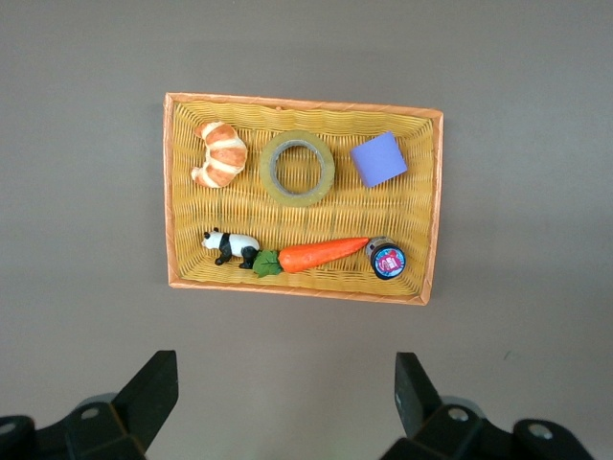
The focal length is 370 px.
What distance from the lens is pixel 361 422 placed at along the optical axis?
0.652 metres

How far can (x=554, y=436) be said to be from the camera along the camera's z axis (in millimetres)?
93

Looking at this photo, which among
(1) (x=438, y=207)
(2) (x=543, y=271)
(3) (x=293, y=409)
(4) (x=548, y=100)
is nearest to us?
(1) (x=438, y=207)

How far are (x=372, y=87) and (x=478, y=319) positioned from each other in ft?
1.368

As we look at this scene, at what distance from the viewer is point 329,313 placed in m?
0.624

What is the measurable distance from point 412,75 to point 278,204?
0.287 m

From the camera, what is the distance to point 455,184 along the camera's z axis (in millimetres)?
589

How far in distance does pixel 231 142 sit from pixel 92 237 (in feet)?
0.959

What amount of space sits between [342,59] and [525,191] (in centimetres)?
35.5

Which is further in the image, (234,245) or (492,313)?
(492,313)

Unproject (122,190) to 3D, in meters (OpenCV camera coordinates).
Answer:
(-0.305, -0.071, 0.600)

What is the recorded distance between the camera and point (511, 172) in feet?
1.916

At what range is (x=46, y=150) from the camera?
0.593 meters

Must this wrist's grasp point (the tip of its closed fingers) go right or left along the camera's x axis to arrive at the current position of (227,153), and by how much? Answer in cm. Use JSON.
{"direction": "left", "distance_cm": 10.8}

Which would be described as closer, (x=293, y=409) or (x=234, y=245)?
(x=234, y=245)

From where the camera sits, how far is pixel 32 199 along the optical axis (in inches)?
23.81

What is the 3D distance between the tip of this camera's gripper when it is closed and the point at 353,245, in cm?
42.9

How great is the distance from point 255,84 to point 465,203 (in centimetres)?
38.2

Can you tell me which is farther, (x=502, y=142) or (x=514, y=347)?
(x=514, y=347)

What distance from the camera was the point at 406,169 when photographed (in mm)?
524

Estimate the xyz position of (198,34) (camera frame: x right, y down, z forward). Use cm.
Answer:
(-16.9, -30.4, 56.3)

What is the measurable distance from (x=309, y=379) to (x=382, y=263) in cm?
26.7

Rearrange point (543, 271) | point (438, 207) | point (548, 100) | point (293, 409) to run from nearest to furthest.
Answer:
point (438, 207)
point (548, 100)
point (543, 271)
point (293, 409)

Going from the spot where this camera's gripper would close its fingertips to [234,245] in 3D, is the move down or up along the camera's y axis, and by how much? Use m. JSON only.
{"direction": "up", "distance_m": 0.044}

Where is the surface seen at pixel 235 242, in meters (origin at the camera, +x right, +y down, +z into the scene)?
(-0.116, 0.014, 0.579)

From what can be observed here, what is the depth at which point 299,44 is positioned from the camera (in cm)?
56.3

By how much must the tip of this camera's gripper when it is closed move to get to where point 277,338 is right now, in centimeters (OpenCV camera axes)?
(-4.5, 11.6, 46.8)
